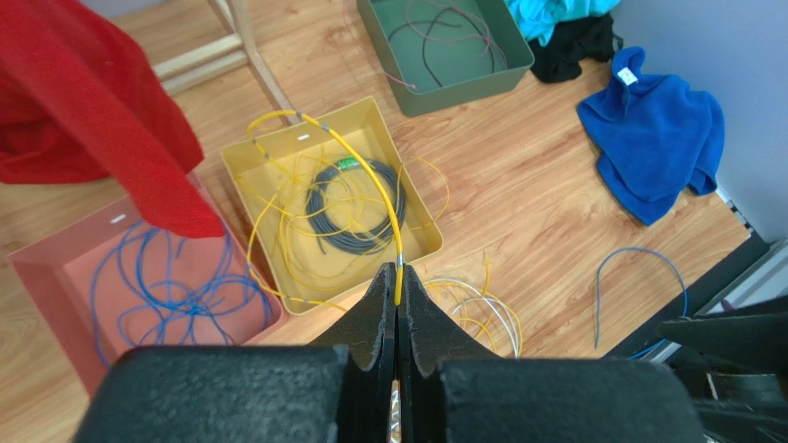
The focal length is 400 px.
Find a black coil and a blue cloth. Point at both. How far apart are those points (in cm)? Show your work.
Black coil: pixel (359, 243), depth ≈ 47.4 cm
Blue cloth: pixel (652, 120), depth ≈ 53.5 cm
Gap across the image ≈ 42.2 cm
Depth gap = 53.5 - 47.4 = 6.1 cm
Total distance = √(gap across the image² + depth gap²) = √(42.2² + 6.1²) = 42.6 cm
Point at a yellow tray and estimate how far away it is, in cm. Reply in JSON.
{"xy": [299, 143], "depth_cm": 48.7}
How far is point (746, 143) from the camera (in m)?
0.552
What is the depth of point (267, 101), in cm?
52.0
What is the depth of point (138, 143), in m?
0.210
